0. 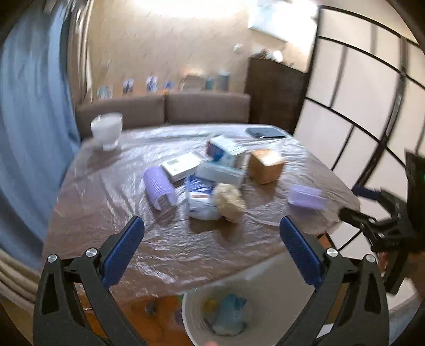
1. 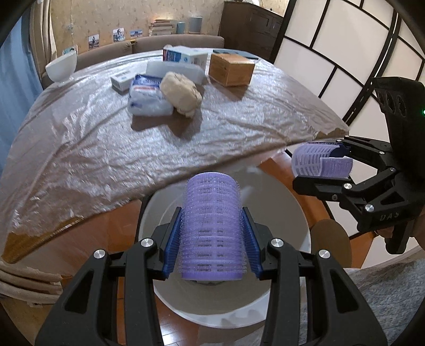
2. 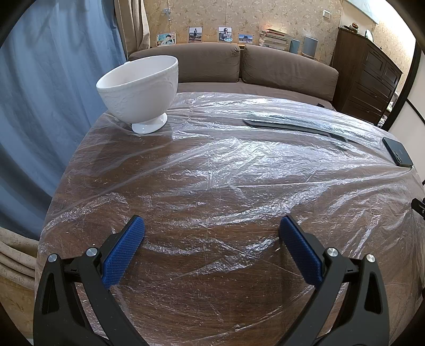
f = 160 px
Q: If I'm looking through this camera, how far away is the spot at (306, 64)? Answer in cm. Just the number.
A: 95.4
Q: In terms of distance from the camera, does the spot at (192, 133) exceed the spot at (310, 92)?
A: no
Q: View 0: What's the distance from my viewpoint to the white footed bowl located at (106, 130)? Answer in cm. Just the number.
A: 32.2
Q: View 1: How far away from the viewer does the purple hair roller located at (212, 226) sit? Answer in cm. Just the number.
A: 9.2
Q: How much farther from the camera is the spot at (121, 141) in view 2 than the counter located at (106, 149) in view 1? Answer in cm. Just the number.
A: 5.1
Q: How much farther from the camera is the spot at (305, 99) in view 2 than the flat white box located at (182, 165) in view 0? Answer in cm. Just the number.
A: 76.4
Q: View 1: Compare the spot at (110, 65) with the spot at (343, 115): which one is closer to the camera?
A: spot at (110, 65)
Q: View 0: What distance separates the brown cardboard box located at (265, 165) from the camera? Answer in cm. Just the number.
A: 31.5
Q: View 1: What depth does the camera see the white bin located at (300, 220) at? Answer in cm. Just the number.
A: 25.3
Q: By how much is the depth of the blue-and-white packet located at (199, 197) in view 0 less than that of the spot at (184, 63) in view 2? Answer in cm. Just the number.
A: 81.4
